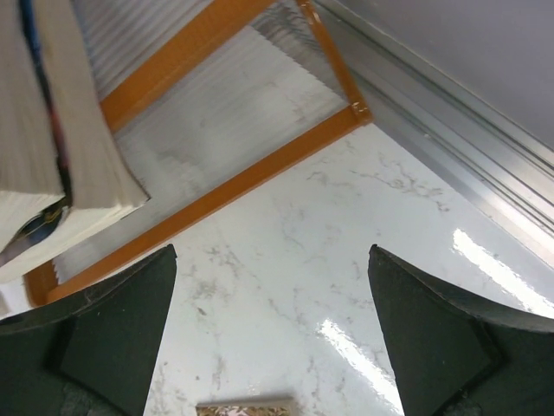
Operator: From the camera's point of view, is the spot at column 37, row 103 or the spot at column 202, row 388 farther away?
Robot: the spot at column 202, row 388
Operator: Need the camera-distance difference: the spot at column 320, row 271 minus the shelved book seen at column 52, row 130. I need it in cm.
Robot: approximately 14.2 centimetres
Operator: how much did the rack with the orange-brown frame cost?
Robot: can't tell the rack's price from a photo.
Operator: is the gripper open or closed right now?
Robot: open
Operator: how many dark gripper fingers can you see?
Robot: two
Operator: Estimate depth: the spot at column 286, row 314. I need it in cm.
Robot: approximately 34.9 centimetres
